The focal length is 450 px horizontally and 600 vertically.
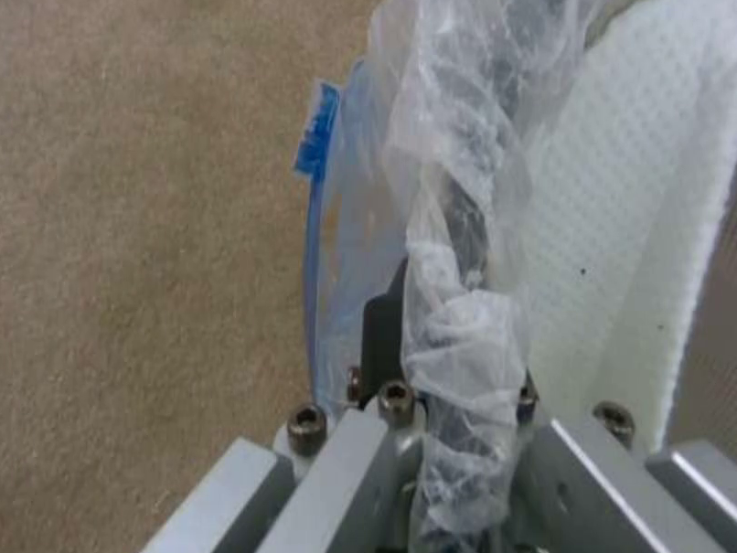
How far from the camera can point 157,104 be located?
1.508 feet

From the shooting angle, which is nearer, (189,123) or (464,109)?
(464,109)

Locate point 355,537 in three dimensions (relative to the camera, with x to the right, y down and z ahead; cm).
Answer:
(-0.2, 3.4, 7.6)

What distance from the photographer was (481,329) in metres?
0.095

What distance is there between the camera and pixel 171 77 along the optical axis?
1.556ft

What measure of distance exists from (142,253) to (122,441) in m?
0.124

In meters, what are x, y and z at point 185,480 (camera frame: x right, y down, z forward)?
(-0.140, 0.117, 0.341)

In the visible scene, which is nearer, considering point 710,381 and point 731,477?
point 731,477

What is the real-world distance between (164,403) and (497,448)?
0.332m

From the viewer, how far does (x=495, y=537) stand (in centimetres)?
9.3

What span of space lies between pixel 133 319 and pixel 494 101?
360 mm

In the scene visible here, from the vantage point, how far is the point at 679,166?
14.0cm

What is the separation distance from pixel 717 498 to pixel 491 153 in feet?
0.218

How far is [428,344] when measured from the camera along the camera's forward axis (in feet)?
0.327

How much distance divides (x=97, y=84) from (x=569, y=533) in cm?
52.0

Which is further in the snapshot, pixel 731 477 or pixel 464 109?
pixel 464 109

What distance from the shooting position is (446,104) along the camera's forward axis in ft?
0.347

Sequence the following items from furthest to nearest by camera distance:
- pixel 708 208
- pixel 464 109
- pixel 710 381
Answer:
pixel 710 381 > pixel 708 208 > pixel 464 109

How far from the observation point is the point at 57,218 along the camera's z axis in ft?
1.319

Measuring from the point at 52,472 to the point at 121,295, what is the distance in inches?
4.42

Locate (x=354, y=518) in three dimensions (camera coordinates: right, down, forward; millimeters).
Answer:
(-2, 30, 74)

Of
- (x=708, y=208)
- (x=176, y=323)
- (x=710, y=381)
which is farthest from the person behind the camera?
(x=176, y=323)

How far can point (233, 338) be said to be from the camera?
15.19 inches
